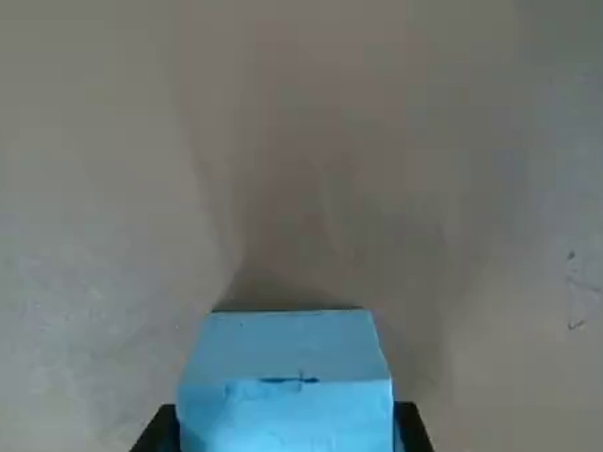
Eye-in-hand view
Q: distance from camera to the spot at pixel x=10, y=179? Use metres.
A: Around 0.183 metres
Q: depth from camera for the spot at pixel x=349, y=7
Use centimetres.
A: Around 17.4 centimetres
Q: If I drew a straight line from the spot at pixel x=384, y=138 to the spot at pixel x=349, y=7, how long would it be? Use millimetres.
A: Around 45 millimetres
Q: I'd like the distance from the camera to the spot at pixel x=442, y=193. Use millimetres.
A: Around 184 millimetres
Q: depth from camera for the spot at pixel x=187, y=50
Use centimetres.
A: Around 17.6 centimetres
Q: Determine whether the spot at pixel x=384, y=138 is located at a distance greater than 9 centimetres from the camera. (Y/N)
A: Y
